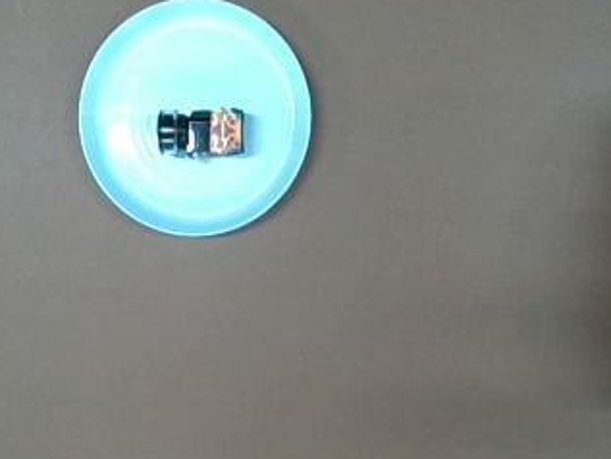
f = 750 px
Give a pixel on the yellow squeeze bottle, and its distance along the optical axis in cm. Not in this picture.
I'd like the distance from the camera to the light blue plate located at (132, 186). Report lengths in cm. About 60.7 centimetres.
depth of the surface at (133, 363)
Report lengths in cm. About 62.1 centimetres.
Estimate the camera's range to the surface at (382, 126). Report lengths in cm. About 61.1 centimetres.
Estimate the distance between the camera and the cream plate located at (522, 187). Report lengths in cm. Not visible.
